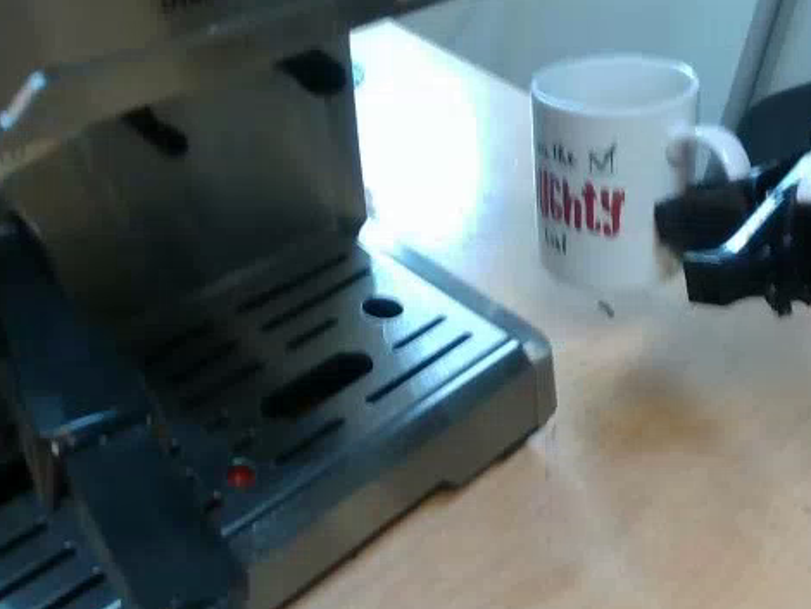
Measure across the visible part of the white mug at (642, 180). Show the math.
Real span ≈ 11.6 cm
Endpoints: (638, 56), (647, 283)
Span in the image = √((647 − 638)² + (283 − 56)²) = 227 px
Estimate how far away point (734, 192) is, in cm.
45.3
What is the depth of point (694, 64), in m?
1.299
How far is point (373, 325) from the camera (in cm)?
46.4
